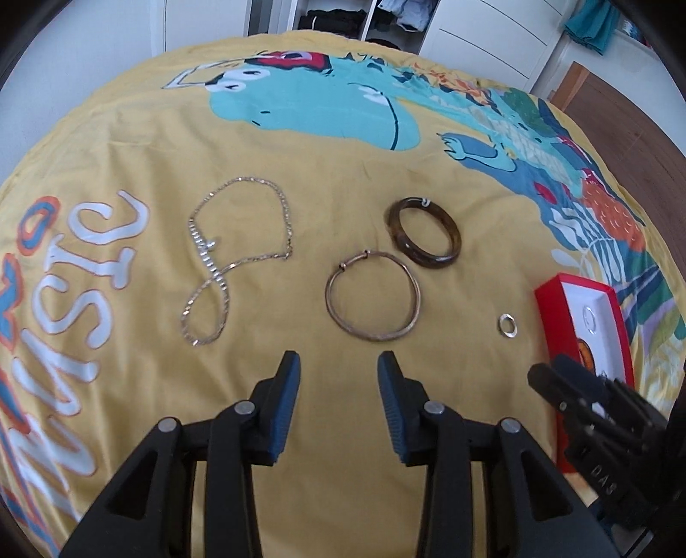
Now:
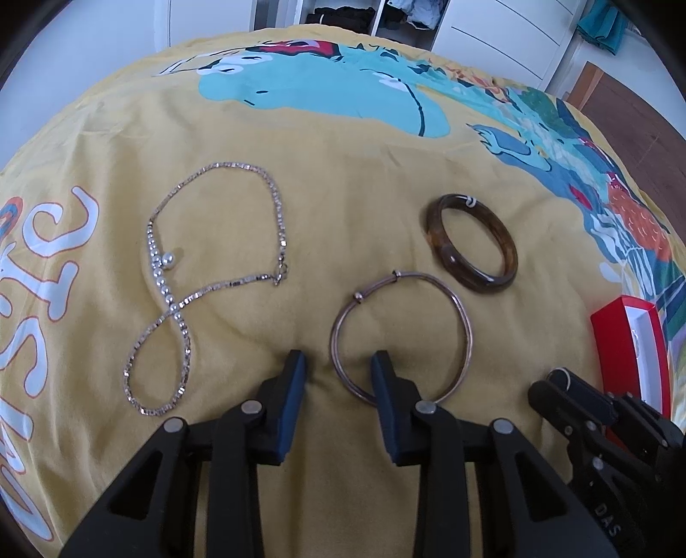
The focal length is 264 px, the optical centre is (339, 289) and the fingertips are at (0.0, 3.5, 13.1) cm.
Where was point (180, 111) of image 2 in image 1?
[200, 130]
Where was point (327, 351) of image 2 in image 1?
[322, 299]
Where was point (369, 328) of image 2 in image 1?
[350, 287]
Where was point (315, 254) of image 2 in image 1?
[311, 240]
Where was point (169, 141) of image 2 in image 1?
[196, 156]
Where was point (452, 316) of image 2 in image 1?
[406, 282]
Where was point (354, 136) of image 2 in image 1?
[338, 154]
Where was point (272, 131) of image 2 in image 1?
[277, 151]
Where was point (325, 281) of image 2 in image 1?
[318, 257]
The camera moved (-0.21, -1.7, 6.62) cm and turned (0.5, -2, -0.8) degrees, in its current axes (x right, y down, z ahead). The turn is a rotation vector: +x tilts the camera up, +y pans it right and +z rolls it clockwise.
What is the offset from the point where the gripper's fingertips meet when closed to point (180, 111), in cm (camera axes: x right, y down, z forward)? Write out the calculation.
Same point in image 1: (200, 130)
Lens distortion: too large to triangulate
Estimated depth: about 17.4 cm
Right of the camera: about -15.2 cm
Down from the camera: about -17.0 cm
Offset = (right, down, depth) - fingertips = (-15.2, -17.0, 17.4) - (0.0, 3.5, 13.1) = (-15.2, -20.5, 4.3) cm
Is that point where the fingertips would close? no
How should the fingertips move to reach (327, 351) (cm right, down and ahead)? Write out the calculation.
Same point in image 1: (322, 299)
Lens distortion: small
Without the rotation = (322, 299) rotated by (-0.5, 2, 0.8) degrees = (331, 301)
Disparity in y = 301 - 351 = -50 px
Pixels from centre = 301 - 289 = 12 px
Depth = (focal length * move down - pixels from centre * move ahead) / disparity = (264 * (-1.7) - 12 * 6.62) / (-50) = (-448.8 - 79.44) / (-50) = -528.24 / (-50) = 10.6 cm
Right of the camera = (x - centre x) * depth / focal length = (327 - 339) * 10.6 / 264 = -0.5 cm
Down from the camera = (y - centre y) * depth / focal length = (351 - 289) * 10.6 / 264 = 2.5 cm
Offset = (right, down, depth) - fingertips = (-0.5, 2.5, 10.6) - (0.0, 3.5, 13.1) = (-0.5, -1.0, -2.5) cm
Is that point where the fingertips would close? maybe
